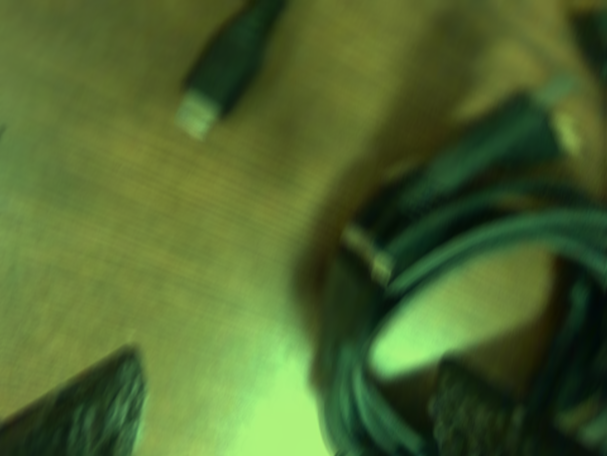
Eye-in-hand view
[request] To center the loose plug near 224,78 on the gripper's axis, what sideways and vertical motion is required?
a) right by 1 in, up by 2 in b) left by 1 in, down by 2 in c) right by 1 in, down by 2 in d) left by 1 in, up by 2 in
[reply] d
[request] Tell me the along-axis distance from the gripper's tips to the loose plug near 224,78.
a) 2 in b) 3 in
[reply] a
